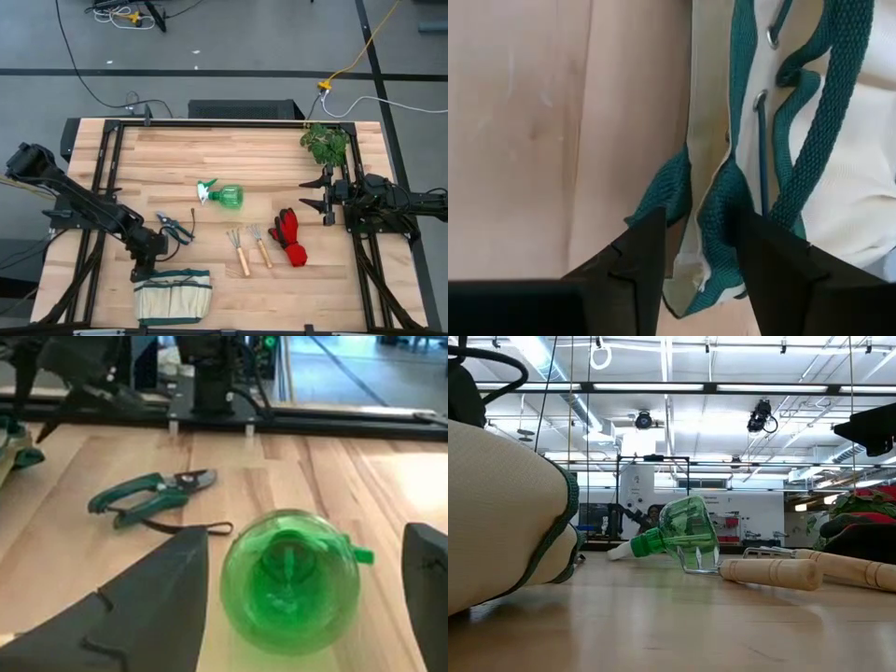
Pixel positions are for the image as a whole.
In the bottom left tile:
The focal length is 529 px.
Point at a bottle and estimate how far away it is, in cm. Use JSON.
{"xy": [289, 586], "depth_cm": 35.3}
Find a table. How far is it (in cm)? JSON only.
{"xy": [110, 586], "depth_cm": 7.5}
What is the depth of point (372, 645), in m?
0.36
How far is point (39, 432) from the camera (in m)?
0.70
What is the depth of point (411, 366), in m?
5.41
